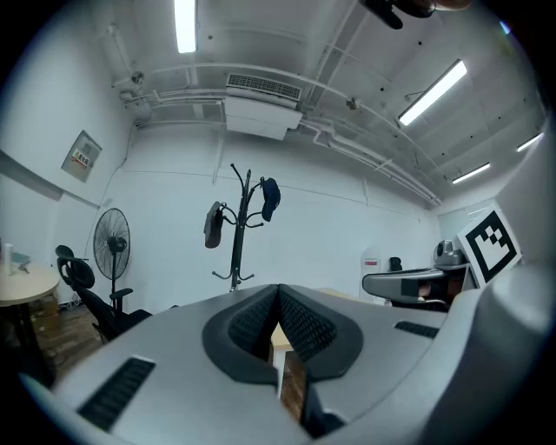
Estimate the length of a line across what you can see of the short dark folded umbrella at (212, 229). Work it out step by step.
True size ≈ 32.7 cm
Opposite edges: (208, 248), (219, 201)
Size in the image = sqrt((219 - 208)^2 + (248 - 201)^2) = 48 px
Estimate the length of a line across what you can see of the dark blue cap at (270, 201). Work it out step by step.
True size ≈ 27.6 cm
Opposite edges: (270, 177), (271, 217)
Size in the image = sqrt((271 - 270)^2 + (217 - 177)^2) = 40 px
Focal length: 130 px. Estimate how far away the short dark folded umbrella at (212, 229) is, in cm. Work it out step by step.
Depth = focal length * true size / size in the image = 130 * 32.7 / 48 = 88.6 cm
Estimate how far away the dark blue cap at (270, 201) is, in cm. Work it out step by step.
Depth = focal length * true size / size in the image = 130 * 27.6 / 40 = 89.7 cm
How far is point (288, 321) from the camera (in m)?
0.089
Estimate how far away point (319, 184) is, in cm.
217.0
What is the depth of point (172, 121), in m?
1.632
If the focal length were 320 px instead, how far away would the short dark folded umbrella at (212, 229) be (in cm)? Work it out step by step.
Depth = focal length * true size / size in the image = 320 * 32.7 / 48 = 218.0 cm
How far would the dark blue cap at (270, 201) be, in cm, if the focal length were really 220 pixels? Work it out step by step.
Depth = focal length * true size / size in the image = 220 * 27.6 / 40 = 151.8 cm
